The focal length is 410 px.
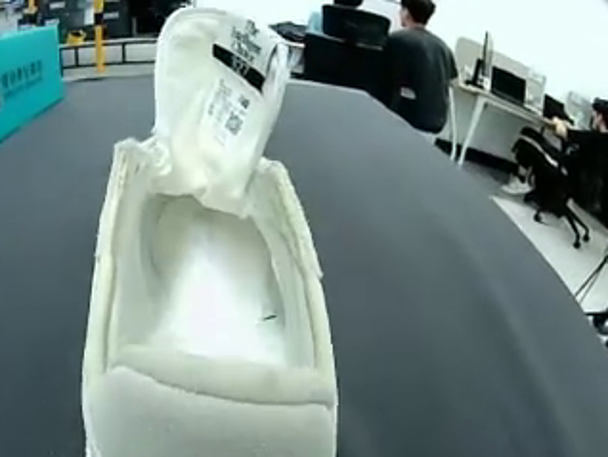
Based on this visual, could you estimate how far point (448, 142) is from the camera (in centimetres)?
315.0

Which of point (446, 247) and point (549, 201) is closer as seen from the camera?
point (446, 247)

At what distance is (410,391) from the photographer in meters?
0.210

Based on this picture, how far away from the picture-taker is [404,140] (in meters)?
0.655

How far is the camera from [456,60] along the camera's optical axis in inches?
121.18

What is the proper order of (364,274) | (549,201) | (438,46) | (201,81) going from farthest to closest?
(549,201) → (438,46) → (364,274) → (201,81)

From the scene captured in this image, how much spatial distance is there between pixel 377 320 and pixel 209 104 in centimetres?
16.5

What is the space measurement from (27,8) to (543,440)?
3120 millimetres

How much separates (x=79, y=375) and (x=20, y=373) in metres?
0.035

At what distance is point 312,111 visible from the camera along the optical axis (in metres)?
0.700

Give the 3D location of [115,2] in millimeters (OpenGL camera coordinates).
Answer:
(-1092, 1577, -2175)

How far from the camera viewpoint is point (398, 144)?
0.629 meters

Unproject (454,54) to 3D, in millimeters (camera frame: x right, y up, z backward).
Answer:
(1328, 1525, -3076)

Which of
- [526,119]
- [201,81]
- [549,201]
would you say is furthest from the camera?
[526,119]

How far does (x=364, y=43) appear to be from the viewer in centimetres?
165.5

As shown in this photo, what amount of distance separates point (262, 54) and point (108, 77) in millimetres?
870

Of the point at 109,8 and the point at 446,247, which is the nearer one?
the point at 446,247

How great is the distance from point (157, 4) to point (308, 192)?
8.161 feet

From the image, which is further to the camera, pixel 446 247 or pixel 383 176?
pixel 383 176

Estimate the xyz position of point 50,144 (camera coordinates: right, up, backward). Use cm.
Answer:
(-31.3, 12.6, -44.1)

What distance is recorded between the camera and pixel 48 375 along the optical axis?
6.57 inches

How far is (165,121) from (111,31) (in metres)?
2.733

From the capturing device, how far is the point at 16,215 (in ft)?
0.950
